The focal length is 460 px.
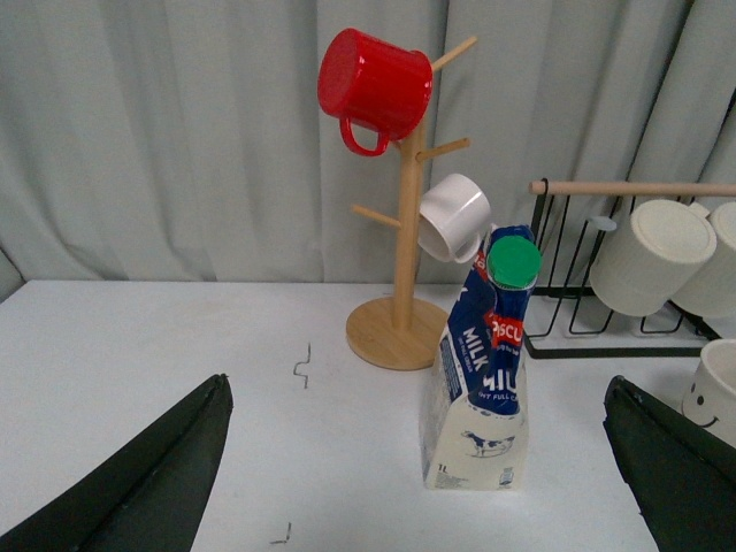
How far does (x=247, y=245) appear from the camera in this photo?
1.885 ft

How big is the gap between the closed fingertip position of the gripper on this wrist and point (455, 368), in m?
0.239

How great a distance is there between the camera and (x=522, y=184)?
1.768 ft

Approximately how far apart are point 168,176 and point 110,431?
27.9 centimetres

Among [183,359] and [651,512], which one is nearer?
[651,512]

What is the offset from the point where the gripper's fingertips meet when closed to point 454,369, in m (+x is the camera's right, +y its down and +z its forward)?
(0.054, 0.041, 0.229)

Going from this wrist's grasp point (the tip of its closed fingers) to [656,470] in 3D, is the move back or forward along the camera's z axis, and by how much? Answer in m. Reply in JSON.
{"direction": "back", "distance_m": 0.018}

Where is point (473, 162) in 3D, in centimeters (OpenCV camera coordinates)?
(11.6, -13.3, 50.9)

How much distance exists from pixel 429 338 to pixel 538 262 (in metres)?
0.253

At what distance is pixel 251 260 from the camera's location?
0.594 metres

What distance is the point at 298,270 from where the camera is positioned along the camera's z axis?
0.607m

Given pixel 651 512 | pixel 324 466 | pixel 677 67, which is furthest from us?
pixel 677 67

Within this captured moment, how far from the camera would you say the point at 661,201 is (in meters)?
0.433

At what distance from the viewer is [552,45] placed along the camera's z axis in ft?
1.492

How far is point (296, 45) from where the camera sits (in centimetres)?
44.5

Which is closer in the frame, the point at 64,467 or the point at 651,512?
the point at 651,512

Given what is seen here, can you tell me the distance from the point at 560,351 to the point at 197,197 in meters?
0.443

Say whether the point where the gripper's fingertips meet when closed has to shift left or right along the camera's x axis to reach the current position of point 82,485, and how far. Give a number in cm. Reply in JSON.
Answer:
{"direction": "left", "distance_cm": 5.1}

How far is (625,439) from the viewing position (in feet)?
0.304

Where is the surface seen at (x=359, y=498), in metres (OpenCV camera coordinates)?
(-0.007, 0.168, 0.356)

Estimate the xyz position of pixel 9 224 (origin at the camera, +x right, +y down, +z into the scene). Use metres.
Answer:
(-0.439, -0.071, 0.557)

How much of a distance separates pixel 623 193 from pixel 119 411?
0.540 m

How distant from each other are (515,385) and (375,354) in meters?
0.216

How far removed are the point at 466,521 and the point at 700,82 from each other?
48.1 cm

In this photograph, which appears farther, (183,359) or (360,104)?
(183,359)

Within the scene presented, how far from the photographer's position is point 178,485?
0.078m

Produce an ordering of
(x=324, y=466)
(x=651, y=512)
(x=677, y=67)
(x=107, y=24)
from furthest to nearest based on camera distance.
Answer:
(x=677, y=67) → (x=107, y=24) → (x=324, y=466) → (x=651, y=512)
